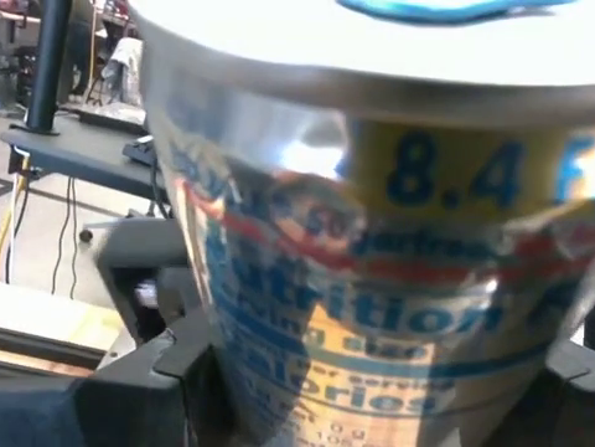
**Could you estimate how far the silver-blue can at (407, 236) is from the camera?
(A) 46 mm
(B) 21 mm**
A

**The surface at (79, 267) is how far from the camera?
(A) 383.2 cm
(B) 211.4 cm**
B

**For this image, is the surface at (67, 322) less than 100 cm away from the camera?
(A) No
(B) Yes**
B

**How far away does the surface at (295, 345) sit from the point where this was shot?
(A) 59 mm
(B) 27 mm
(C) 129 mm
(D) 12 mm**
A

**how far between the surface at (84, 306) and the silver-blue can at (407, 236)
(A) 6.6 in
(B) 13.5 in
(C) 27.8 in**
C

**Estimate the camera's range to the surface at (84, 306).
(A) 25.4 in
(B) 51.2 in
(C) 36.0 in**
A

